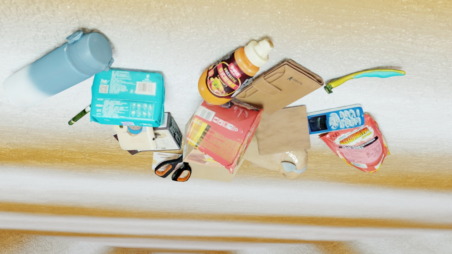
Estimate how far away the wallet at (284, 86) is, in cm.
60.3
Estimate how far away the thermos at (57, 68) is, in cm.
53.5
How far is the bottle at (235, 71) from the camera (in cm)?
53.3
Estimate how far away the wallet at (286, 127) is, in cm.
70.1
